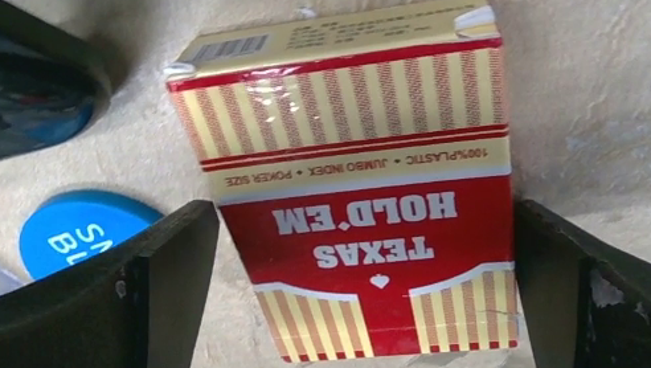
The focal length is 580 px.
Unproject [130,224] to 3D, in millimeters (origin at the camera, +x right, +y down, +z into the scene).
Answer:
(-53, 11, 161)

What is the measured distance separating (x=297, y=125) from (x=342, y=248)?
0.108 ft

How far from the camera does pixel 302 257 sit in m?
0.135

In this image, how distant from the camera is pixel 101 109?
12.8 centimetres

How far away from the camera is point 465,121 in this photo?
0.109 metres

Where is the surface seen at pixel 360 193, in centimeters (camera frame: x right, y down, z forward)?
(0.8, 0.2, 12.2)

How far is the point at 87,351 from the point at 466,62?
0.250 ft

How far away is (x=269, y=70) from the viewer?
10.8 cm

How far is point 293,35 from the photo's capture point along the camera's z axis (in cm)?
11.6

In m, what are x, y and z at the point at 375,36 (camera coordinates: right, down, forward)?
(0.009, -0.028, 0.107)

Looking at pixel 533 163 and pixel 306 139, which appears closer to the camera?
pixel 306 139

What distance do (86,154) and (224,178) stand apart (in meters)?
0.051

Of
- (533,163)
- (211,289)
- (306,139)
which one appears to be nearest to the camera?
(306,139)

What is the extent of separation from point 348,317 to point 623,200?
7.6cm

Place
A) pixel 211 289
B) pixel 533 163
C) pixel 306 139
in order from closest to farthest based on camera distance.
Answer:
1. pixel 306 139
2. pixel 533 163
3. pixel 211 289

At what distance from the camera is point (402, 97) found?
0.351ft

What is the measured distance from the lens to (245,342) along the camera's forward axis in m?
0.196

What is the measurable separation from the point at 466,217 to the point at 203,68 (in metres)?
0.063

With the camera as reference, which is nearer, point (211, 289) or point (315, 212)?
point (315, 212)

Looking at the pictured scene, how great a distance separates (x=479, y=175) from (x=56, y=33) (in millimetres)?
86

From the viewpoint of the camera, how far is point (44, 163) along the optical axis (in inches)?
6.18

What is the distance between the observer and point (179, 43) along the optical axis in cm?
13.0
